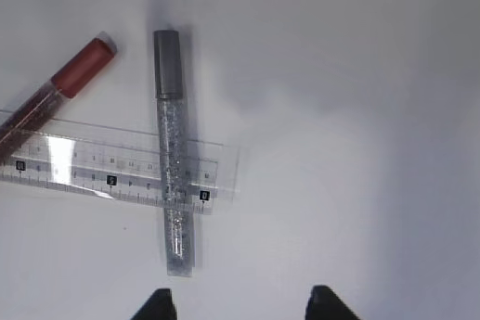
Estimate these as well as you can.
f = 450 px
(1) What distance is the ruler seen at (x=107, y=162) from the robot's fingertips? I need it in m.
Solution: Around 0.145 meters, I'd say.
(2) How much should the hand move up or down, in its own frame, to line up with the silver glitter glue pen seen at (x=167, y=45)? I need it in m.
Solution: In the tool frame, the vertical correction needed to align with the silver glitter glue pen seen at (x=167, y=45) is 0.052 meters up.
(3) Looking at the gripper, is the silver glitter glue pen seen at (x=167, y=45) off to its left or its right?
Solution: For the silver glitter glue pen seen at (x=167, y=45), it's left.
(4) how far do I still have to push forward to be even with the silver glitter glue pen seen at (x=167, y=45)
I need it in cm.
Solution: 13.7 centimeters forward.
